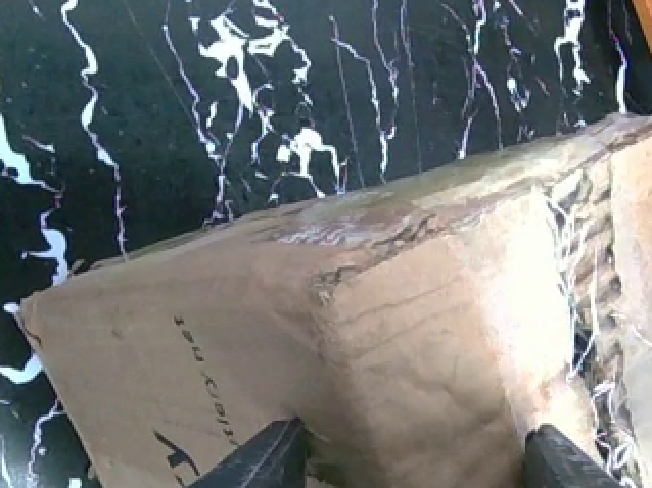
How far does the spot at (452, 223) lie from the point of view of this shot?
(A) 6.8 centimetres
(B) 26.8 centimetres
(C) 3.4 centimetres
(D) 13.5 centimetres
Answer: D
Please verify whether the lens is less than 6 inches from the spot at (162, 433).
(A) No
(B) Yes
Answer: A
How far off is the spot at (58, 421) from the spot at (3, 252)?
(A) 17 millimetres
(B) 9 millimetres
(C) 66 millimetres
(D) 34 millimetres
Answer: C
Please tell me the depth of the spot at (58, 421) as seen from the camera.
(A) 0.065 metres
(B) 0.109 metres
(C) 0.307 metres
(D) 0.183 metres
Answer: C
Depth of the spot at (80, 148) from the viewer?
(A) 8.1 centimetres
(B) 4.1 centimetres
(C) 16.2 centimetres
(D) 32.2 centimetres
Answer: D
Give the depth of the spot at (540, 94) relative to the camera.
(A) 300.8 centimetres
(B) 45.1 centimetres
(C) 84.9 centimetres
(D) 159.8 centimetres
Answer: B
